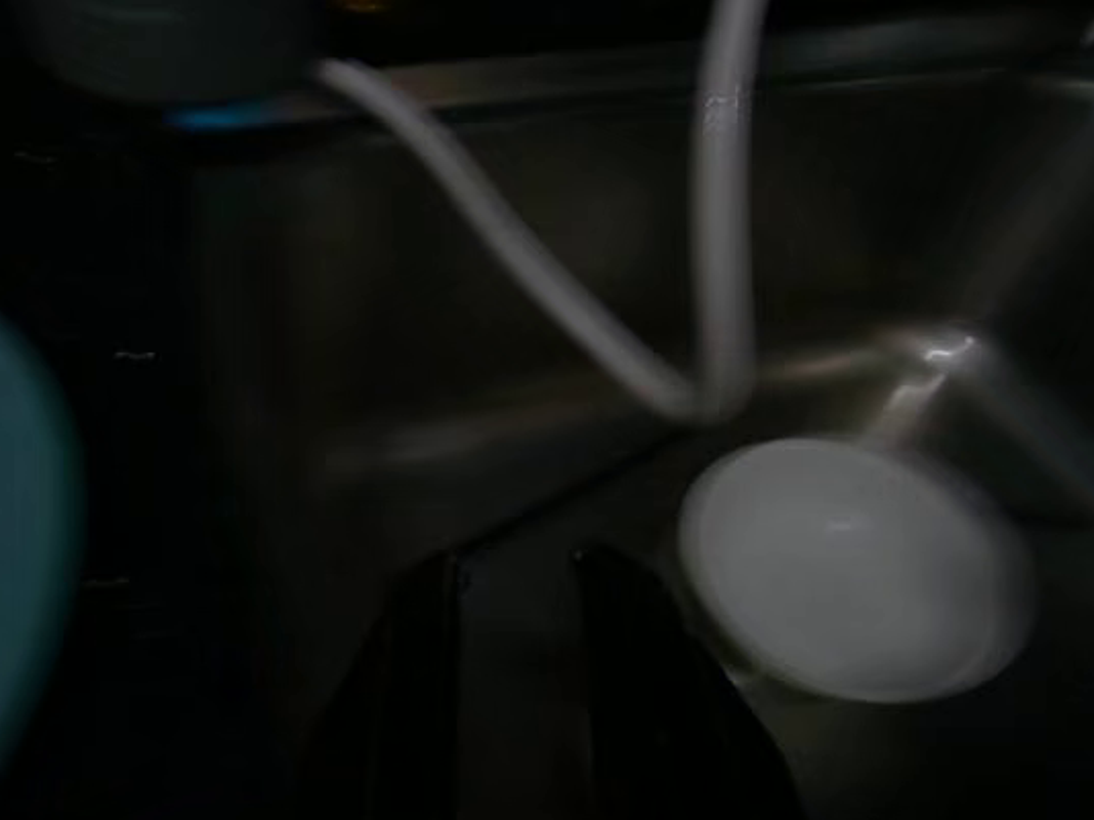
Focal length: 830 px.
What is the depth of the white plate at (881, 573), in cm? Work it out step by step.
Physical size ≈ 19.2 cm
Endpoints: (679, 551), (1033, 591)
Apparent size = √((1033 − 679)² + (591 − 551)²) = 356 px
Depth = focal length × physical size / apparent size = 830 × 19.2 / 356 = 44.8 cm
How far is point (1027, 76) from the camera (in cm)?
42.8
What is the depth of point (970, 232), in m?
0.474
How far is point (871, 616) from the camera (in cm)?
41.8
